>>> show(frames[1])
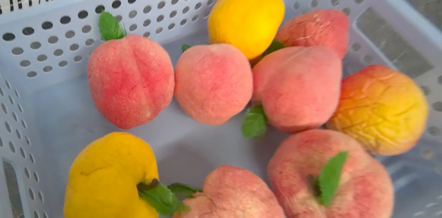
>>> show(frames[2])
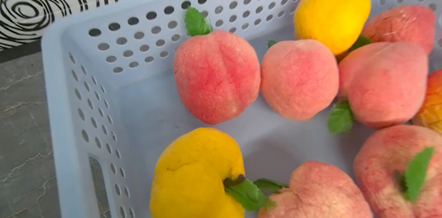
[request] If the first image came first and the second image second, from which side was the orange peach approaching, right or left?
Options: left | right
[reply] left
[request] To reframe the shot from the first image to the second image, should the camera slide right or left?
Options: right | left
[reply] left
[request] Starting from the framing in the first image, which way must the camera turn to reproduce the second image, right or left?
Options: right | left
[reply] left
